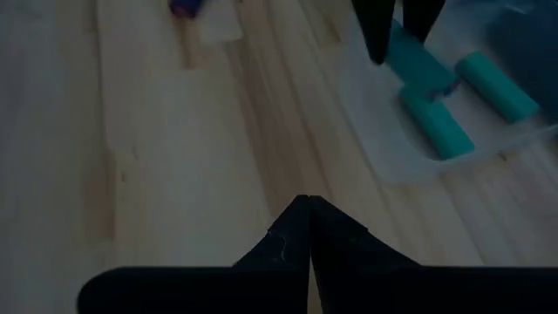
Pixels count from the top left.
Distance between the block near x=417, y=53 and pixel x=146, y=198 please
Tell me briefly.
The block near x=417, y=53 and pixel x=146, y=198 are 21.3 centimeters apart.
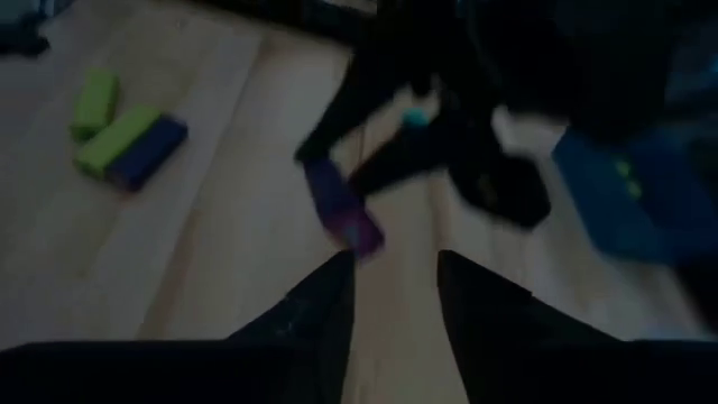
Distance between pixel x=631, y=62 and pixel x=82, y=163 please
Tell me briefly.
Pixel x=631, y=62 and pixel x=82, y=163 are 33.1 centimeters apart.
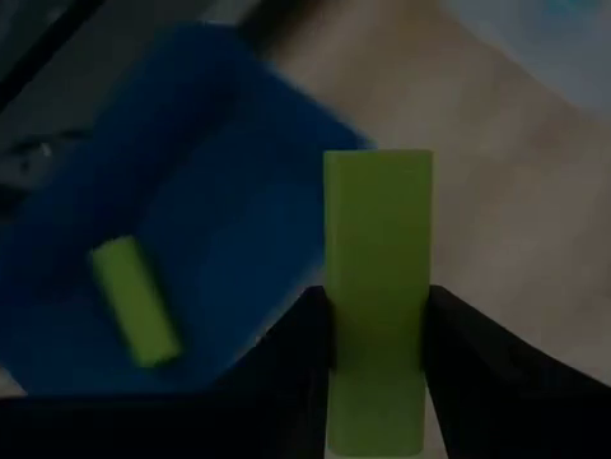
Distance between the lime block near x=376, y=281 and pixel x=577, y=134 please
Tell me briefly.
The lime block near x=376, y=281 and pixel x=577, y=134 are 21.1 centimeters apart.
